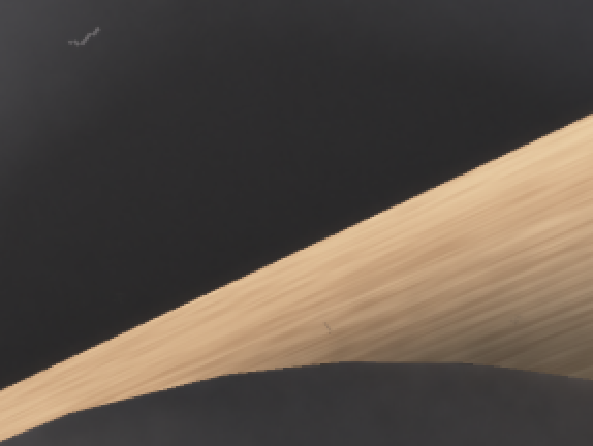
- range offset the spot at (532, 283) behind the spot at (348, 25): 23 millimeters.
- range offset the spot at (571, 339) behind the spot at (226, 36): 30 millimeters.
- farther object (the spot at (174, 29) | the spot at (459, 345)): The spot at (459, 345).
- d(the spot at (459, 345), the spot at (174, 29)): 63 millimeters.
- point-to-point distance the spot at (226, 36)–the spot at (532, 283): 55 millimeters.
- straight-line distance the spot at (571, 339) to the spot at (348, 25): 60 millimeters.
